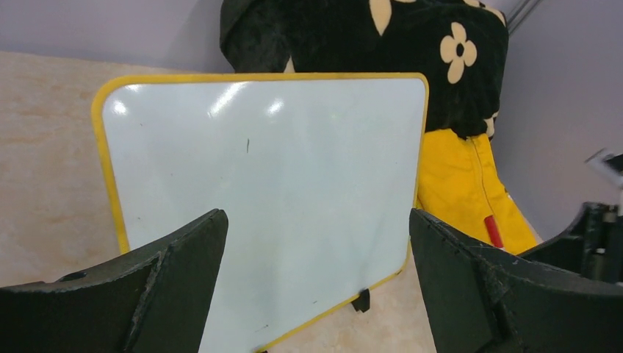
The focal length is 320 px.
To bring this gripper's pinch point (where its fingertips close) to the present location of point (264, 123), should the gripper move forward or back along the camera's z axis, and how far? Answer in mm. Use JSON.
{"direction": "forward", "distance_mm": 115}

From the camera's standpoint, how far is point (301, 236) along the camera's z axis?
0.324 m

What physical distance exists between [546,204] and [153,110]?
34.13 inches

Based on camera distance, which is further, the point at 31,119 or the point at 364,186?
the point at 31,119

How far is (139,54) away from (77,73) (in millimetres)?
105

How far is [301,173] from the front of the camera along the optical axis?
0.302 metres

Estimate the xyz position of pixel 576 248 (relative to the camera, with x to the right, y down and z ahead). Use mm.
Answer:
(275, 76, 332)

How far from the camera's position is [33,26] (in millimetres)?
478

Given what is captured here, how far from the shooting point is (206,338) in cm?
28.6

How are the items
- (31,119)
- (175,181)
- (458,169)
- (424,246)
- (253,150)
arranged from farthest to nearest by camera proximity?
1. (458,169)
2. (31,119)
3. (253,150)
4. (175,181)
5. (424,246)

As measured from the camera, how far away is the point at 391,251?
43.3 centimetres

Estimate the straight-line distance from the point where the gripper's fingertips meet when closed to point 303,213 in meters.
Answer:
0.170

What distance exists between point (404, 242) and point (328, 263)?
14.1 cm

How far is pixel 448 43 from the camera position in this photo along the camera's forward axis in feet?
1.809

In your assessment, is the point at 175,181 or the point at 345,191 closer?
the point at 175,181

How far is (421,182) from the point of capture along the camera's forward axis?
596 millimetres

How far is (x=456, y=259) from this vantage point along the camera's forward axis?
0.326 feet

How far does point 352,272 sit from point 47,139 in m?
0.439

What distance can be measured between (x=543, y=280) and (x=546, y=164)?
2.797 feet

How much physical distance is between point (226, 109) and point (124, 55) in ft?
1.464

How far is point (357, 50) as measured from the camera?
1.513 ft

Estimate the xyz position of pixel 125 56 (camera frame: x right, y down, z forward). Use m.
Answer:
(-0.339, -0.213, 0.558)

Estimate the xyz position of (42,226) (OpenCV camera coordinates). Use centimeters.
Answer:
(-31.0, 5.7, 35.4)

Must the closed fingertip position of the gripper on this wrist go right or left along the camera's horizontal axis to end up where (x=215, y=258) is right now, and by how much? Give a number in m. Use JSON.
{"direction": "left", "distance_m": 0.043}

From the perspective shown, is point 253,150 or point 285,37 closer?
point 253,150

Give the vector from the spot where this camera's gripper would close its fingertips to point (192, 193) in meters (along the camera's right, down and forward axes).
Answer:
(-0.095, -0.007, 0.093)

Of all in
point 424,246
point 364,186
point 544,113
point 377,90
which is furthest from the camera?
point 544,113
